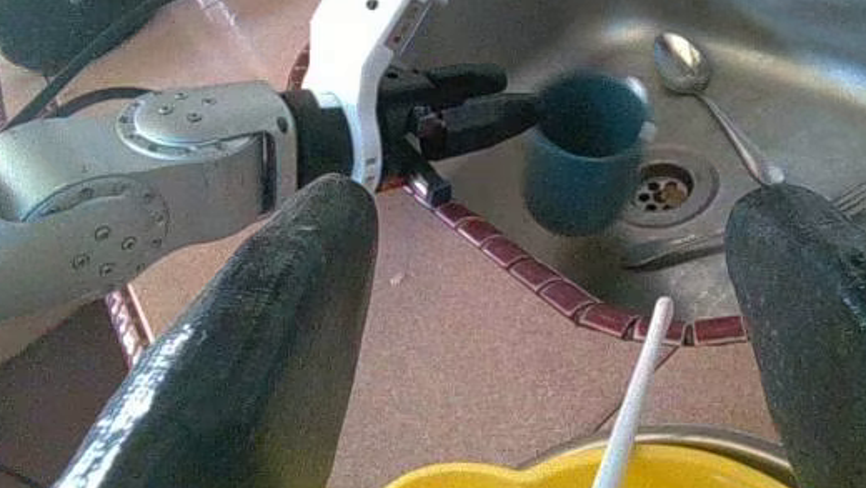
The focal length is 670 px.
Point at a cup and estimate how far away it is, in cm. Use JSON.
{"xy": [588, 207], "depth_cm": 41.5}
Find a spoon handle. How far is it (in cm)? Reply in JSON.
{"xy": [751, 154], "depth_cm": 49.5}
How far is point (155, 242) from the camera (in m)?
0.244
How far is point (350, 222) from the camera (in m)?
0.089
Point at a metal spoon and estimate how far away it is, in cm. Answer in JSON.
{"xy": [685, 70], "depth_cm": 57.1}
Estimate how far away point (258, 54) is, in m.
0.526
